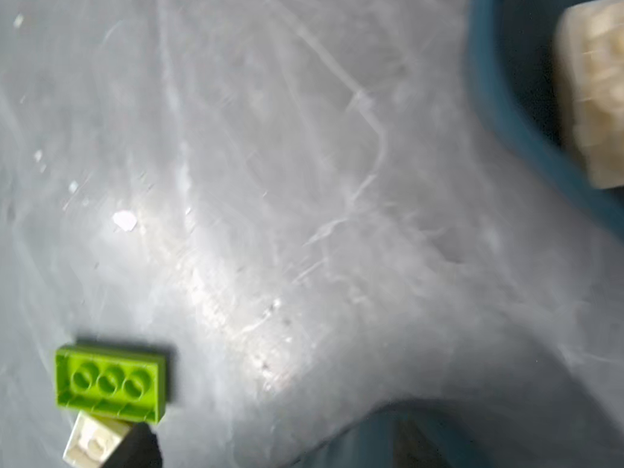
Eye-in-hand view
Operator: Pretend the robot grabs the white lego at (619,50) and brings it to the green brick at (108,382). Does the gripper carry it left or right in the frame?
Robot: left
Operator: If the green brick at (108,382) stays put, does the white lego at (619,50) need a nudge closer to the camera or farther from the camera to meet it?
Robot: farther
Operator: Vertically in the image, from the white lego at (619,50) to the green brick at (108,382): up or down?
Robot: down
